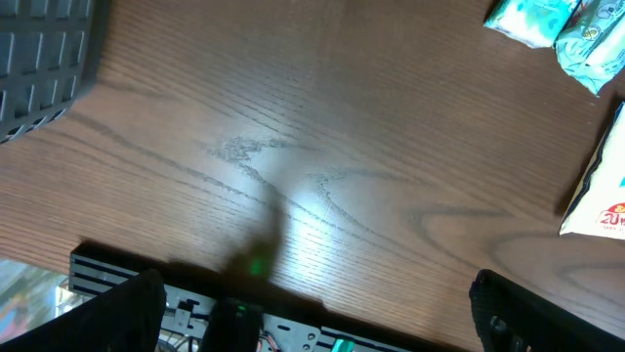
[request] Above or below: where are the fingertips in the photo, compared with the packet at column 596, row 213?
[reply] below
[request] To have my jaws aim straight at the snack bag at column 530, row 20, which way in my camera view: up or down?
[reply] up
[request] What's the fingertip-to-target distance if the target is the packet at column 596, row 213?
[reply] 15.0 in
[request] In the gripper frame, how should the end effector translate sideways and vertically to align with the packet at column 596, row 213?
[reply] right 11.7 in; down 4.3 in
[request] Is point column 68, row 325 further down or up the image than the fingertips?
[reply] down
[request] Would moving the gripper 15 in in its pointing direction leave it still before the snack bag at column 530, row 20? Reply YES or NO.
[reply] NO
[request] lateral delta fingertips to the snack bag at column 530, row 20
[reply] right 6.6 in
